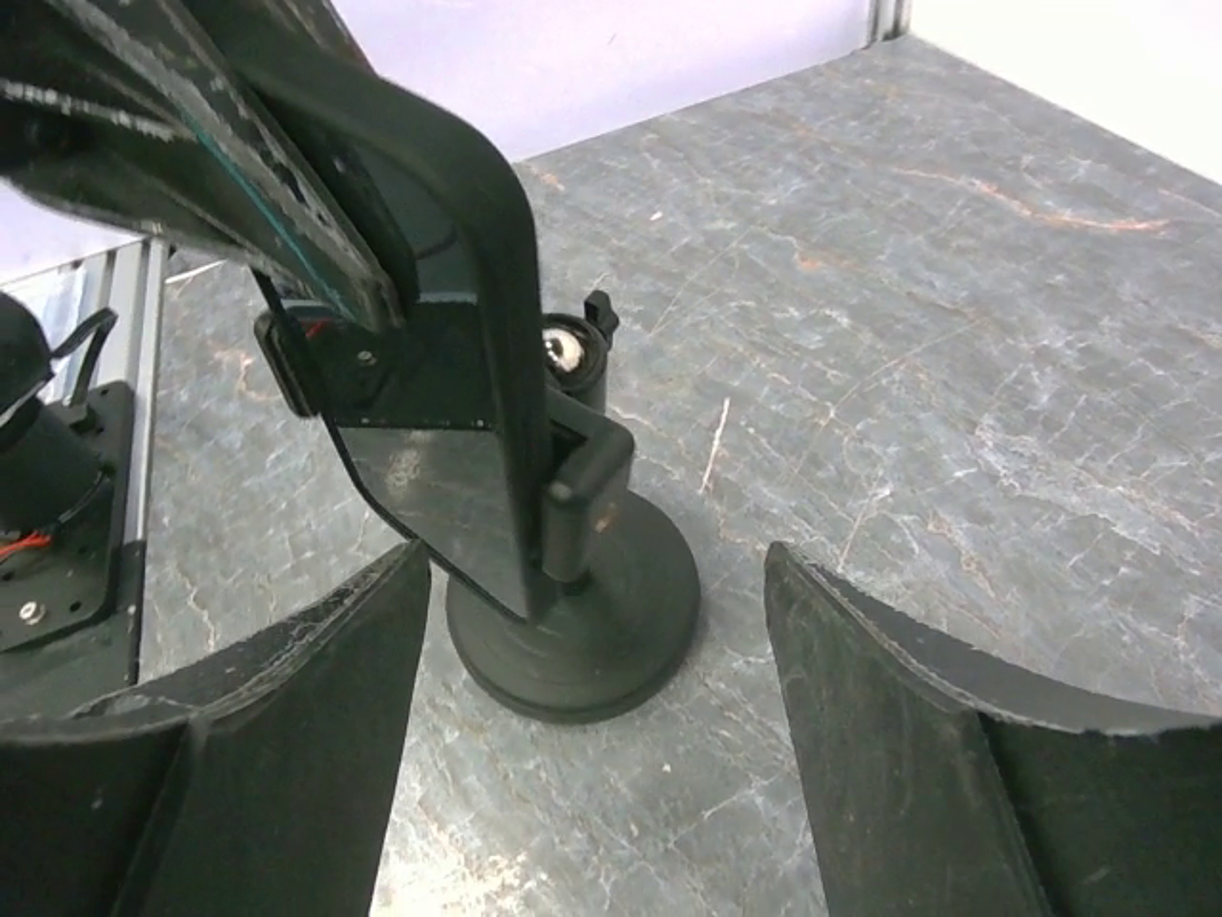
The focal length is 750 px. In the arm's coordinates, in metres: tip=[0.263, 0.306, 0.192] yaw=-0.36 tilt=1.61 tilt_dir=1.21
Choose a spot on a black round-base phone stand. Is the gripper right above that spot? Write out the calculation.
Black round-base phone stand: at (613, 640)
Where the gripper would land: (657, 834)
Gap right in the image ≈ -0.013 m
Gap up in the image ≈ 0.071 m
Image right, in the arm's axes = (cos(yaw), sin(yaw)) = (cos(-0.36), sin(-0.36)) = (0.936, -0.352)
Image up, in the arm's axes = (-sin(yaw), cos(yaw)) = (0.352, 0.936)
Move = gap right × image right + gap up × image up = -0.013 × (0.936, -0.352) + 0.071 × (0.352, 0.936) = (0.013, 0.071) m
New position = tip + move = (0.263, 0.306) + (0.013, 0.071) = (0.276, 0.377) m
Length of the move = √(0.013² + 0.071²) = 0.072 m
Lined up (within 0.02 m)? 0.072 ≥ 0.02, so no
